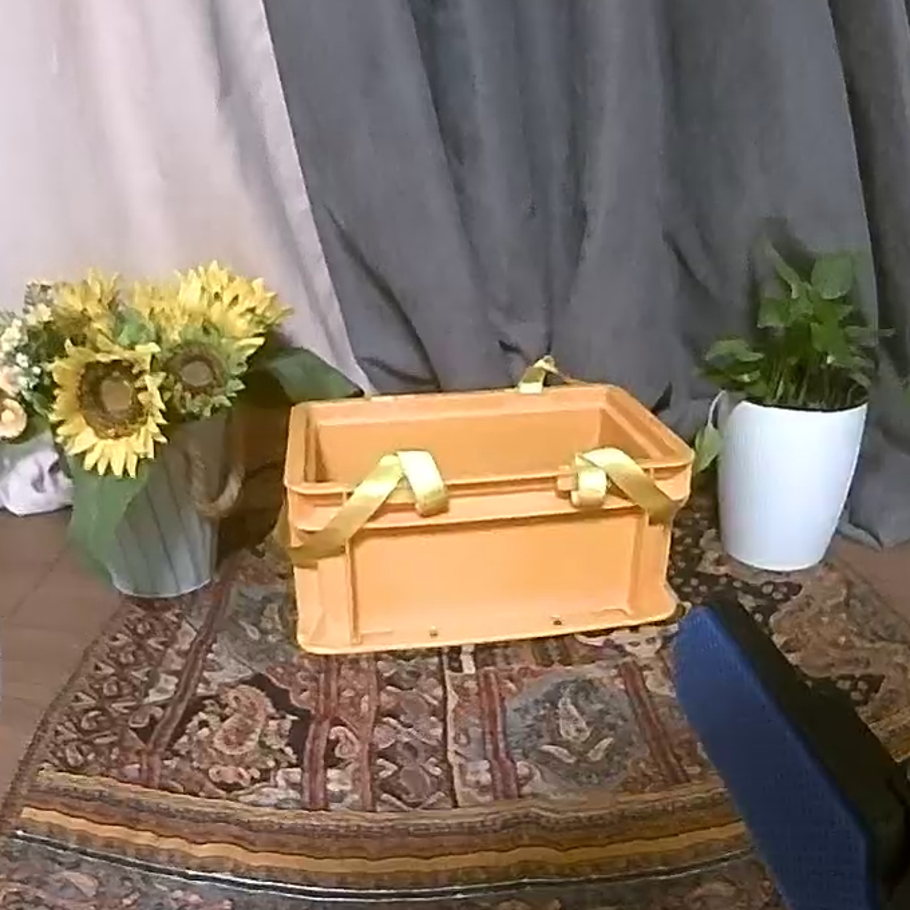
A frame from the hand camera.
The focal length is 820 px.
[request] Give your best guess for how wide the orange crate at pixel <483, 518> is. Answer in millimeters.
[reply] 294 millimeters
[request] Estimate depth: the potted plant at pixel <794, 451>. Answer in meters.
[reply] 0.60 meters
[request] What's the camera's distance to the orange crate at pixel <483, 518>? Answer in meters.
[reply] 0.55 meters
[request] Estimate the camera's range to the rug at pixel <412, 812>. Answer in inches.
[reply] 17 inches
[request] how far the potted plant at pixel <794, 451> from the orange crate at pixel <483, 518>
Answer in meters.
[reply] 0.28 meters
